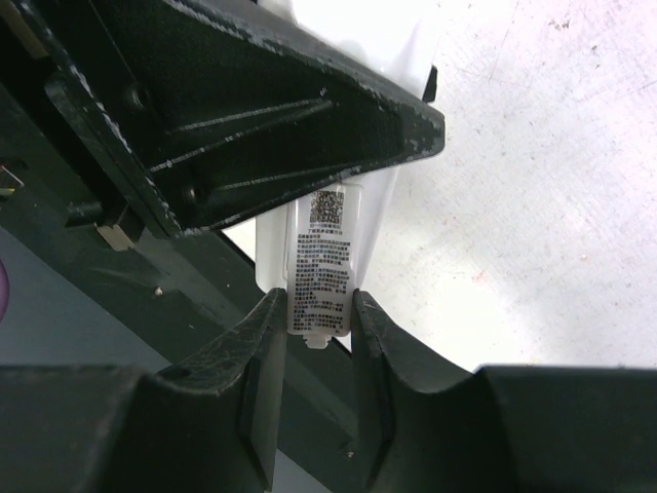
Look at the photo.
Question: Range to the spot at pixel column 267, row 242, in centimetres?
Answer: 15.8 cm

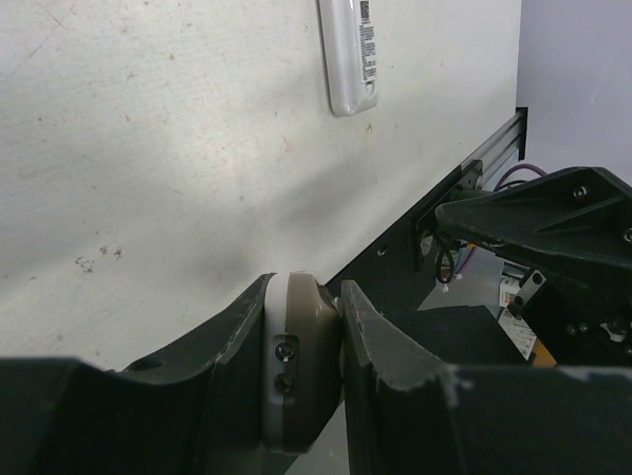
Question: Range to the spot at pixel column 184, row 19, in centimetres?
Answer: 21.0 cm

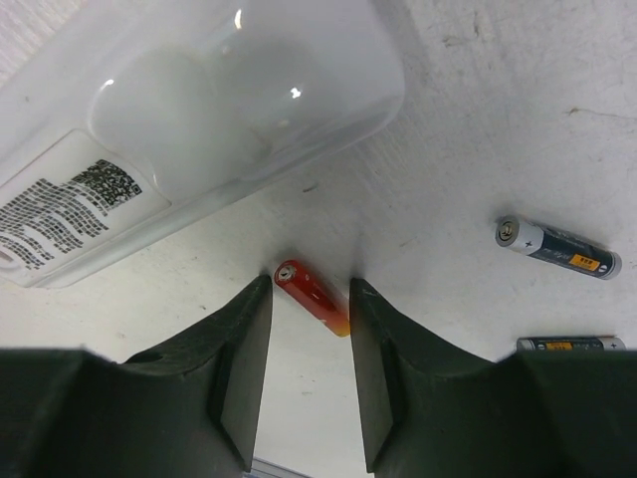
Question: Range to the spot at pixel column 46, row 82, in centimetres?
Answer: 7.3 cm

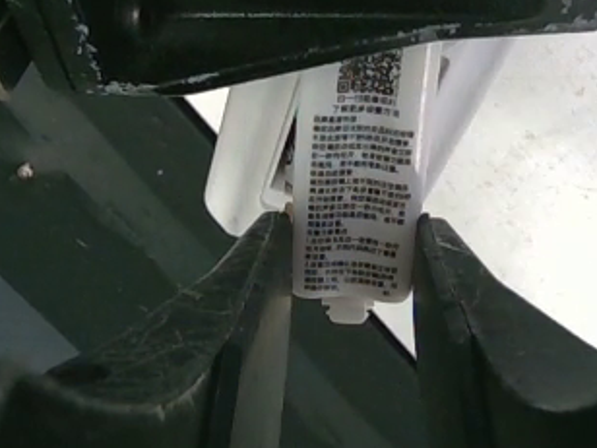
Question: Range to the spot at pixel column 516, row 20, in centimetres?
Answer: 11.1 cm

